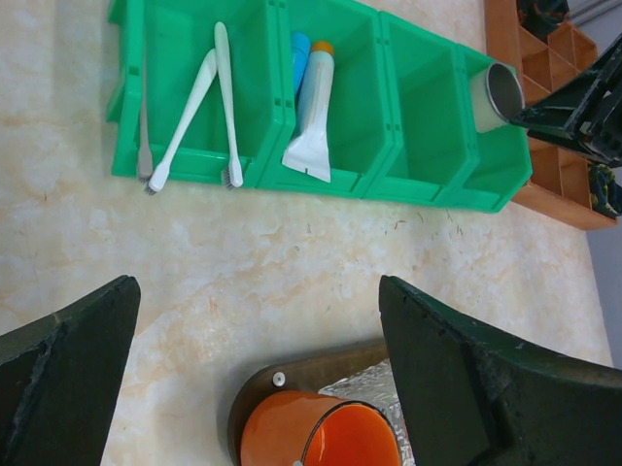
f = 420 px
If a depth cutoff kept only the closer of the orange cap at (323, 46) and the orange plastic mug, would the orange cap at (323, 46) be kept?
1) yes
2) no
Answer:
2
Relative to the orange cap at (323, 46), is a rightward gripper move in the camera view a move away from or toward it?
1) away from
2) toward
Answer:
2
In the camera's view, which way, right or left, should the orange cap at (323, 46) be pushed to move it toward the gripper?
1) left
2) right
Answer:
1
